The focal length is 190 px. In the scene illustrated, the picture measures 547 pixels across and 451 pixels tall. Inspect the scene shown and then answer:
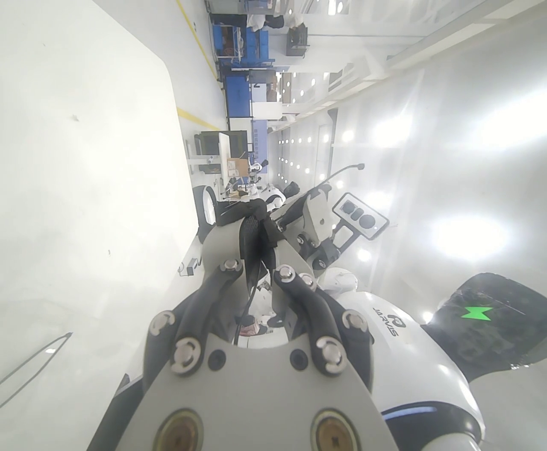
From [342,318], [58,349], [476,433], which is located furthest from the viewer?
[476,433]

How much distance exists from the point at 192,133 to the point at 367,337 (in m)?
3.421

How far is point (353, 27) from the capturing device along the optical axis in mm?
4494

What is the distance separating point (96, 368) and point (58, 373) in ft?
0.214

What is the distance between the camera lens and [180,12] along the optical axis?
2.833 m

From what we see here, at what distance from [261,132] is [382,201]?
411.6 centimetres

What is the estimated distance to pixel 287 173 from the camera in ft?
22.474

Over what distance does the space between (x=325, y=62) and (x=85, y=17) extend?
6495 millimetres

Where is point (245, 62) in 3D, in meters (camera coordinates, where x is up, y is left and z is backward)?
(4.424, 0.486, -5.236)

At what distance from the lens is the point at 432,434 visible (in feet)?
1.033

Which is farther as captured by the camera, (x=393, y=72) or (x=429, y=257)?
(x=393, y=72)

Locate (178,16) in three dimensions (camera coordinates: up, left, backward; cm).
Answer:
(300.0, 122.6, -275.2)

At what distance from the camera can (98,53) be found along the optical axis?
1.077 feet

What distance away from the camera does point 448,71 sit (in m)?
3.445

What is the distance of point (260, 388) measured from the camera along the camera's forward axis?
5.4 cm

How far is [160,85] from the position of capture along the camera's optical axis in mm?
549

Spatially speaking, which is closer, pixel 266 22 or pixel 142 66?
pixel 142 66

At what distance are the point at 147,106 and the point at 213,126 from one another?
179.74 inches

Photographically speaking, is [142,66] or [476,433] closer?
[476,433]

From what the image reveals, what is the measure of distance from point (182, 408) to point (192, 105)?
3752 mm

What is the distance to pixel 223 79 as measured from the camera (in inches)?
220.14

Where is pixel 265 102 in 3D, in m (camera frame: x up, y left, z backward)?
(3.935, -0.078, -6.159)

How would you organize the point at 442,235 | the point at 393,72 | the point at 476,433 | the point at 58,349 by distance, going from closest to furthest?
the point at 58,349 < the point at 476,433 < the point at 442,235 < the point at 393,72
